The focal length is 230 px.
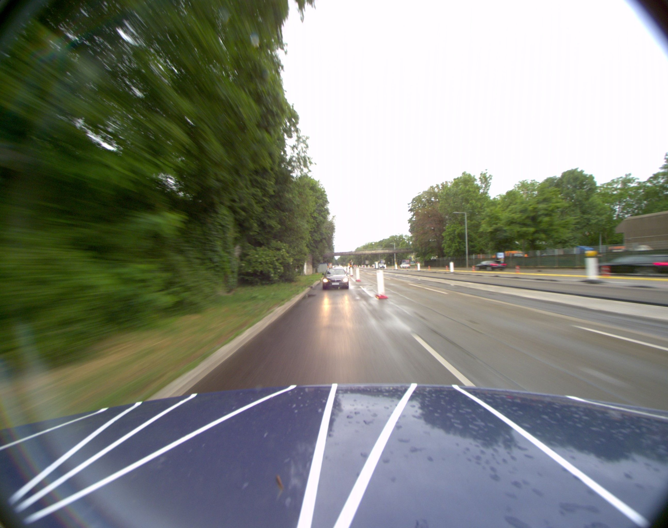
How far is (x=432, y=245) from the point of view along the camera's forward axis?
6544 centimetres

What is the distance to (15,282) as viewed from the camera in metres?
3.35

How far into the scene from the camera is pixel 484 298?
8455mm

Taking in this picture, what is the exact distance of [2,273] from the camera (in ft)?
9.18

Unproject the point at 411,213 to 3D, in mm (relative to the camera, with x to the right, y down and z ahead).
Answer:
(24808, -17082, 75823)

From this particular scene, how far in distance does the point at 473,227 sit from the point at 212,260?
5652 centimetres

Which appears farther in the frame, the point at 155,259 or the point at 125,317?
the point at 155,259

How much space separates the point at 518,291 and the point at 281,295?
10.5 metres

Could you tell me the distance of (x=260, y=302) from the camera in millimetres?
9818

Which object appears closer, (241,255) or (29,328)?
(29,328)

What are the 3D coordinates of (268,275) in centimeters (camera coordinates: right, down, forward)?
(-440, 60, 1539)

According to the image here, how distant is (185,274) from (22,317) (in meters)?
5.10

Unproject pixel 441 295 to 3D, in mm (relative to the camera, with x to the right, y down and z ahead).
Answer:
(4390, 1180, 9728)

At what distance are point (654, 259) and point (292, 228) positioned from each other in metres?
24.4

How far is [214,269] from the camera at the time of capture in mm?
10484

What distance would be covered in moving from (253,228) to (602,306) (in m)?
15.5

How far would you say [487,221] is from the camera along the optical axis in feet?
128

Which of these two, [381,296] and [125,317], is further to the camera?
[381,296]

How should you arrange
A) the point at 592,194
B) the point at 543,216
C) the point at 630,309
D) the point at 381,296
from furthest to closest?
the point at 592,194 > the point at 543,216 > the point at 381,296 > the point at 630,309

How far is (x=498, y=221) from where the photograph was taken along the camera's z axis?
39.1 m

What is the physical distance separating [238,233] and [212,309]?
809cm

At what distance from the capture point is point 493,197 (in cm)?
4595

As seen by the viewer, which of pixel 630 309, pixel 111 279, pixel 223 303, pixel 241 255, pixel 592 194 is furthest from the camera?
pixel 592 194
